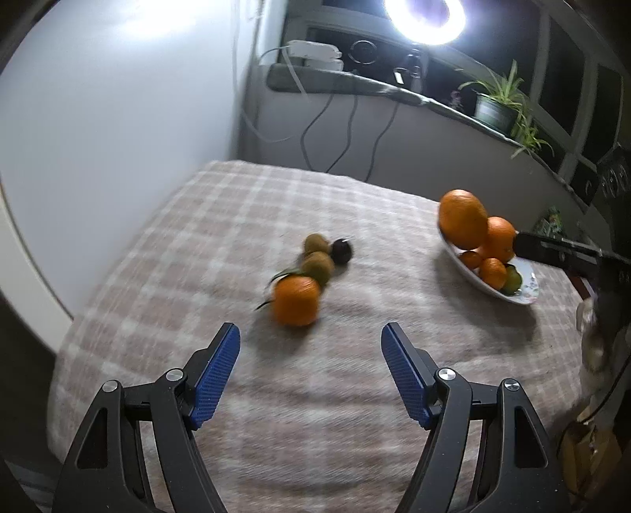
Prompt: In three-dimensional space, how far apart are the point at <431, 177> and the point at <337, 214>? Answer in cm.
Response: 51.0

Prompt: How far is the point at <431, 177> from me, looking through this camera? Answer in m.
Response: 0.638

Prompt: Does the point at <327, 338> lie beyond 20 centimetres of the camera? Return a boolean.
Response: false

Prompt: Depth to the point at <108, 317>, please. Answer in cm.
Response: 14.1

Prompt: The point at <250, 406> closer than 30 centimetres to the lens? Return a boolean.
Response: true

